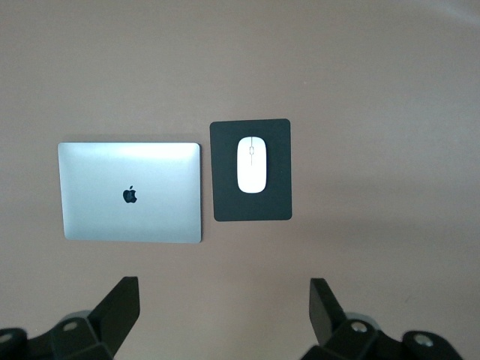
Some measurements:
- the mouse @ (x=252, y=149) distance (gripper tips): 43.7 cm
